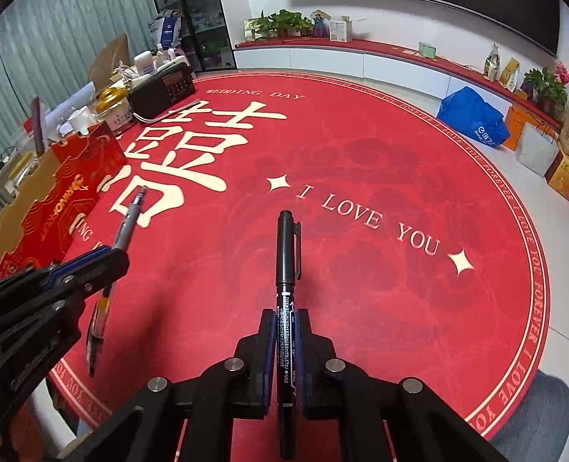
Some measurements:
The range from the camera to the spot at pixel [292, 152] is 29 centimetres.
The offset in depth of the spot at pixel [317, 77] relative to the spot at pixel [168, 226] is 22 centimetres.
Relative to the camera, the spot at pixel [462, 274] sits at a depth of 17 centimetres.
Along the camera's viewing axis, the spot at pixel [324, 460] is 10 centimetres out.
